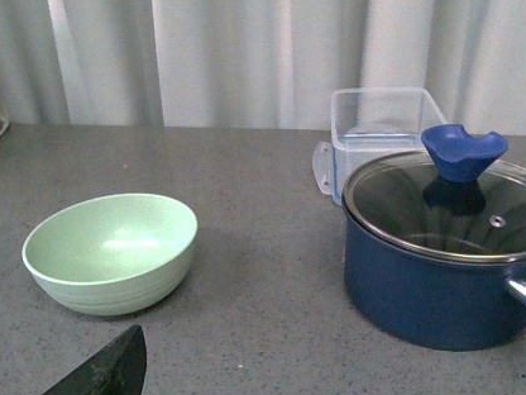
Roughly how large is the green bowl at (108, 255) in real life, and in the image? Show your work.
True size: about 12.7 cm
Edges: (23, 254), (192, 254)
Size in pixels = 192 - 23 = 169 px
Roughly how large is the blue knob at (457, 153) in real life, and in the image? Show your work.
True size: about 5.1 cm
Edges: (429, 153), (503, 153)
Size in pixels = 503 - 429 = 74 px
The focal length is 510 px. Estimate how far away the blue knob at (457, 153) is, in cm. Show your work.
Distance = focal length * true size / size in pixels = 510 * 5.1 / 74 = 35.1 cm
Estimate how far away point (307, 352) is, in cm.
37.2
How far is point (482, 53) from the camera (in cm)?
71.6
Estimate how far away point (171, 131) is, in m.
0.770
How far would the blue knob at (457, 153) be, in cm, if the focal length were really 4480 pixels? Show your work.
Distance = focal length * true size / size in pixels = 4480 * 5.1 / 74 = 308.8 cm
